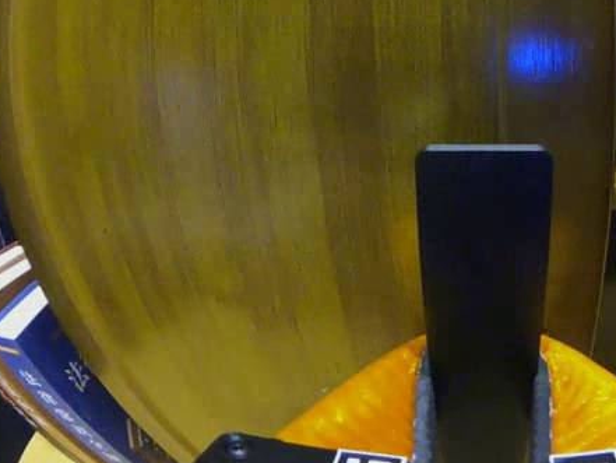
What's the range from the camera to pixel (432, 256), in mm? That's 110 mm.
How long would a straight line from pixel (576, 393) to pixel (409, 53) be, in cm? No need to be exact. Straight line: 12 cm.
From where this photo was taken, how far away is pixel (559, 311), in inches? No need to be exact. Around 5 in.
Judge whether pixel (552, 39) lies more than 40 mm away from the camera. Yes
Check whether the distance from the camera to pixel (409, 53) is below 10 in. Yes
